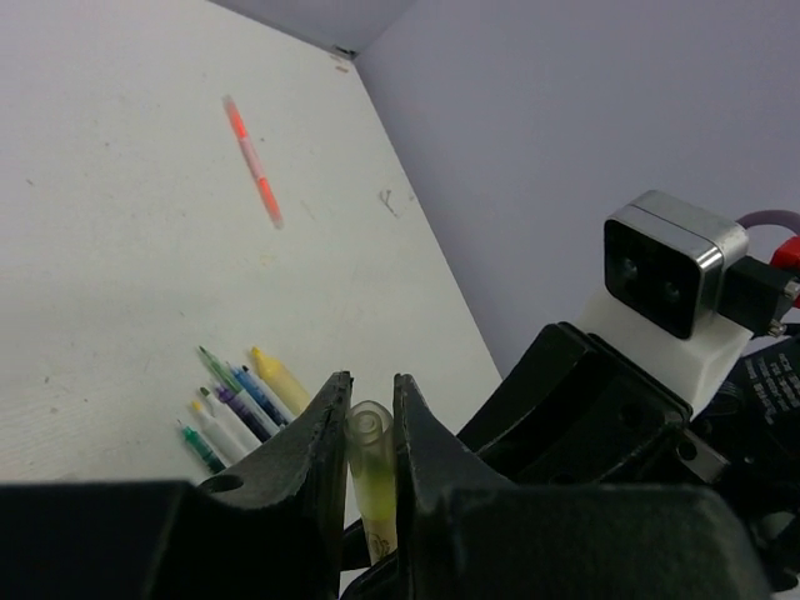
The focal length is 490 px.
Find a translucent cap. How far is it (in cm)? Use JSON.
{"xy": [370, 456], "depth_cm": 12.6}
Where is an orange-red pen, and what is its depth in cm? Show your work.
Pixel: (254, 164)
Edge pixels: (225, 96), (280, 227)
Span in pixels = sqrt((280 - 225)^2 + (227 - 96)^2) = 142 px
Real span ≈ 15.4 cm
Distance from the camera = focal length * real span / span in pixels = 490 * 15.4 / 142 = 53.1 cm
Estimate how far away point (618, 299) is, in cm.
19.1
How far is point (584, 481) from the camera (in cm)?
16.2
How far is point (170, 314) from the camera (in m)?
0.363
